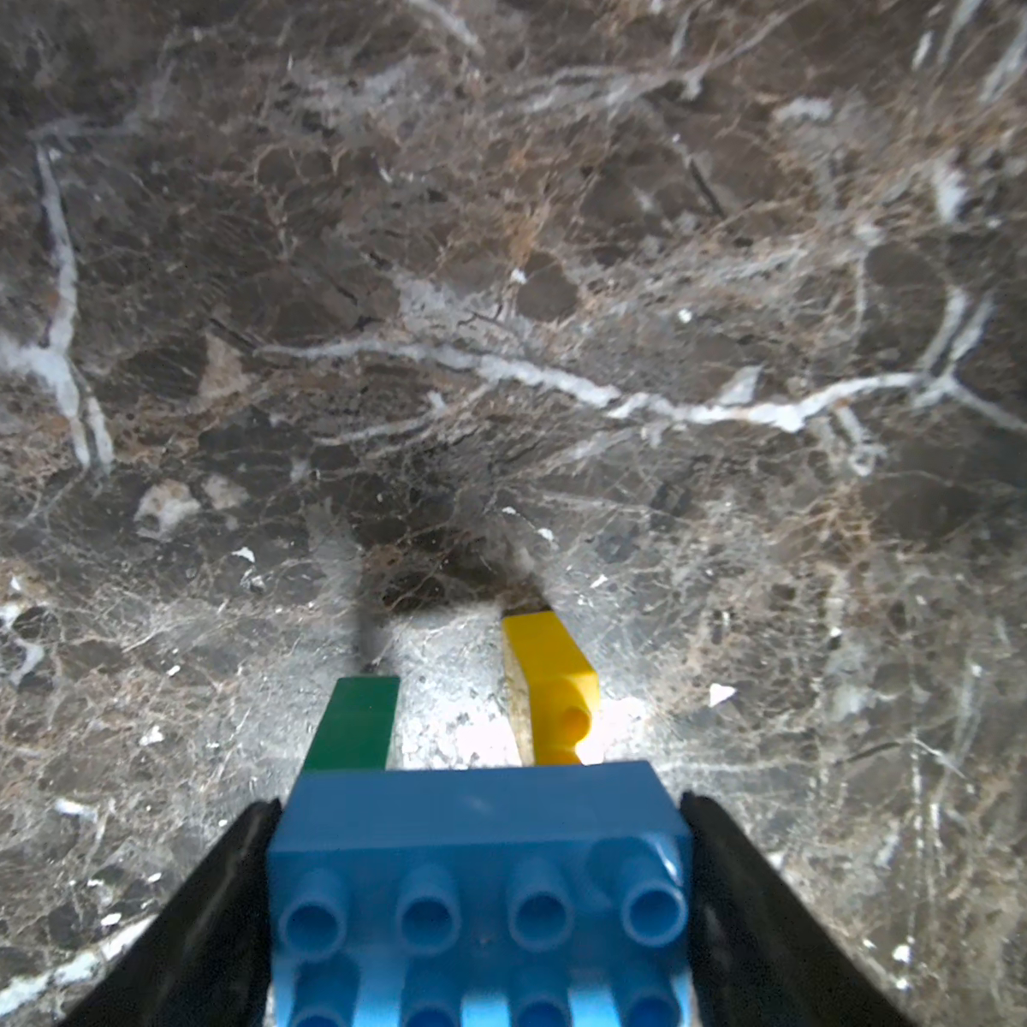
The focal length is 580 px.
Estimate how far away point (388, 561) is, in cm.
15.7
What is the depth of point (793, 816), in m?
0.18
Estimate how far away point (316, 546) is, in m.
0.15
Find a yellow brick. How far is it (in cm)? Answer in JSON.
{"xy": [554, 693], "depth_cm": 12.3}
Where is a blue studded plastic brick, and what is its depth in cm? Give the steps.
Position in the image: (479, 896)
Opposite edges: (270, 894), (687, 894)
Size in the image = 687 - 270 = 417 px
True size ~ 5.6 cm
Depth = focal length * true size / size in the image = 580 * 5.6 / 417 = 7.8 cm
